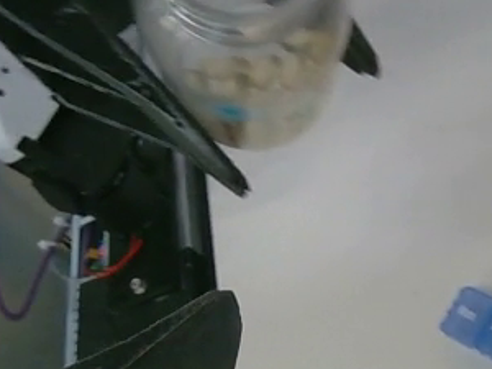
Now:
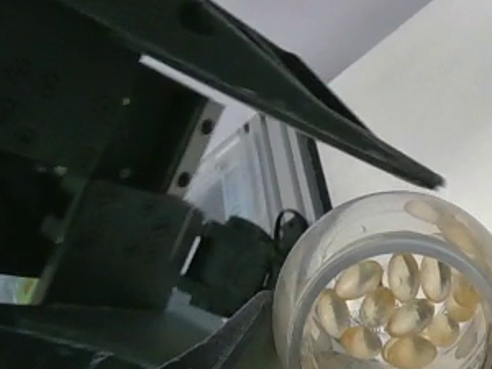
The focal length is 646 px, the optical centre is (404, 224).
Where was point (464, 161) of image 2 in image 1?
[349, 106]
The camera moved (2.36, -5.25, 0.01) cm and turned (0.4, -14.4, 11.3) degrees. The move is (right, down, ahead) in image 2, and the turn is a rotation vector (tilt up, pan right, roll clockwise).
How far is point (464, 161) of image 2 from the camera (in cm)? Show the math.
Match in image 1: (349, 106)
Lens distortion: small
With the camera's turn undone = (349, 106) rotated by (-0.4, 14.4, -11.3) degrees = (489, 107)
Shift in y = 107 - 161 = -54 px
Pixels from centre = 107 - 224 = -117 px
Depth = (focal length × move down - pixels from centre × move ahead) / shift = (646 × (-5.25) - (-117) × 0.01) / (-54) = (-3391.5 - (-1.17)) / (-54) = -3390.33 / (-54) = 62.8 cm
